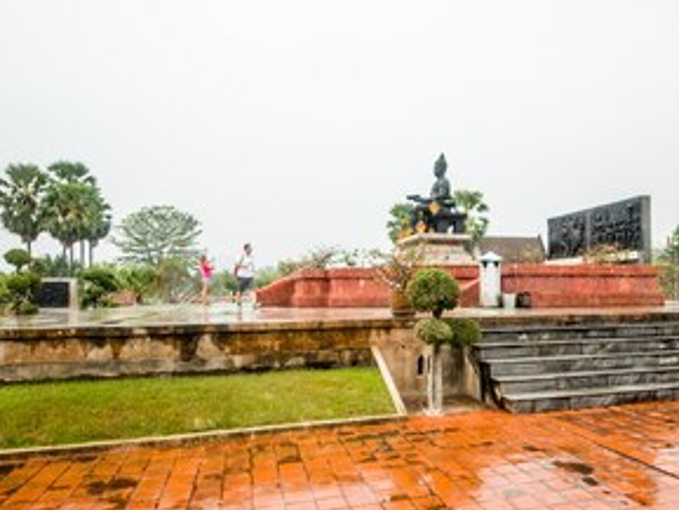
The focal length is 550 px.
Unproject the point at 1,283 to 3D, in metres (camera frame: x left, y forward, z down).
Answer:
(7.54, 13.86, 0.74)

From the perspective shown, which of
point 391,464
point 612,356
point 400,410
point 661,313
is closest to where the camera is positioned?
point 391,464

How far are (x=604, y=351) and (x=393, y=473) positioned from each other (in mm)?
4826

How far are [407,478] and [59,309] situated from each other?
1254cm

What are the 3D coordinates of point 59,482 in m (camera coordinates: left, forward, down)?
(2.35, 5.06, 2.00)

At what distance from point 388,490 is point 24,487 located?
310 centimetres

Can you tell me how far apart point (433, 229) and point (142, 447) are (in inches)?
452

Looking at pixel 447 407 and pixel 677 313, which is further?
pixel 677 313

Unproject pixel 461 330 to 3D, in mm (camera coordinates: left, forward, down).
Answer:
(-1758, 7462, 1076)

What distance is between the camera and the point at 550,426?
5977 mm

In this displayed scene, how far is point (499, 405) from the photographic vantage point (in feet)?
22.9

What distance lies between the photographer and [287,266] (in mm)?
21851

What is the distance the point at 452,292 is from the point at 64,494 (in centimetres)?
486

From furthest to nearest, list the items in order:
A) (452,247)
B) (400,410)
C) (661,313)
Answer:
(452,247) > (661,313) > (400,410)

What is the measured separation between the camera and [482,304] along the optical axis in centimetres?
1245

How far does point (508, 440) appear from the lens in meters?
5.53

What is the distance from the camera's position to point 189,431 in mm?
6058

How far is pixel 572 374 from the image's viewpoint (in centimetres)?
718

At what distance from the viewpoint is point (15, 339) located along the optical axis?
7842 millimetres

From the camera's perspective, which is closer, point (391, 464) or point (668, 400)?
point (391, 464)

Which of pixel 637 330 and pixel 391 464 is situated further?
pixel 637 330

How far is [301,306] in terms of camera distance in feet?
44.0

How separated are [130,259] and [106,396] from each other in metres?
67.9
